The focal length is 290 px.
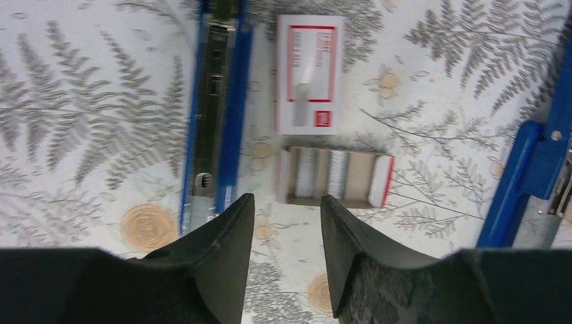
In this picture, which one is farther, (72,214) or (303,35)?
(72,214)

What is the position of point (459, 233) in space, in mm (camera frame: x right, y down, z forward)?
(132, 53, 223)

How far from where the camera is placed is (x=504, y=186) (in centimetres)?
20.9

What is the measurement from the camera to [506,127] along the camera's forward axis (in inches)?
7.93

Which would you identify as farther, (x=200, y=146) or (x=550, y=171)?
(x=550, y=171)

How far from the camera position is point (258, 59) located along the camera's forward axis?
0.179m

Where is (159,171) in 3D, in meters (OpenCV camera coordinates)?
(-0.087, 0.004, 0.195)

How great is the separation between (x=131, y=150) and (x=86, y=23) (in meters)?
0.078

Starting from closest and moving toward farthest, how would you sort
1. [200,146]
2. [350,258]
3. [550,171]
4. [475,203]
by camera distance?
[350,258]
[200,146]
[550,171]
[475,203]

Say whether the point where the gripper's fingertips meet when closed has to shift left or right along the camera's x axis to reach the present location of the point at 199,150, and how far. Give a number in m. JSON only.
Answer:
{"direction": "left", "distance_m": 0.050}

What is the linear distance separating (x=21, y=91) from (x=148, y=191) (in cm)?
9.5

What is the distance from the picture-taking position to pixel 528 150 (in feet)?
0.648

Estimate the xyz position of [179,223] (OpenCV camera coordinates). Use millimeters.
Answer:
(-77, 41, 205)

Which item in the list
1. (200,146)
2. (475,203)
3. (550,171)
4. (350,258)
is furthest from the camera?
(475,203)

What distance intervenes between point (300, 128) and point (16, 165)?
0.612 ft

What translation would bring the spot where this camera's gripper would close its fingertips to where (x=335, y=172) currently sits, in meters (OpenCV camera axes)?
(0.032, -0.013, 0.048)

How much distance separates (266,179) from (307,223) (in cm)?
4.5

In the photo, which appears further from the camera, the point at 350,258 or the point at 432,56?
the point at 432,56

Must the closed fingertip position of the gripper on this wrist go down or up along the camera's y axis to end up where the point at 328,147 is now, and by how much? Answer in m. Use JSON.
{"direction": "up", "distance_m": 0.030}

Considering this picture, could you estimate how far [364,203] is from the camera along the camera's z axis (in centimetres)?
20.7

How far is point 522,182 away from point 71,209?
31.3 cm

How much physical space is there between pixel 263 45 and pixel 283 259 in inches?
5.93

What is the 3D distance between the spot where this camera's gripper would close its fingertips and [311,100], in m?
0.066

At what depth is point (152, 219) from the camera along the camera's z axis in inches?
8.05

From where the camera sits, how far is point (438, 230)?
0.221 metres

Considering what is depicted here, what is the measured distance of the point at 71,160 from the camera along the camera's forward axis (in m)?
0.190

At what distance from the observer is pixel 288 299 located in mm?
230
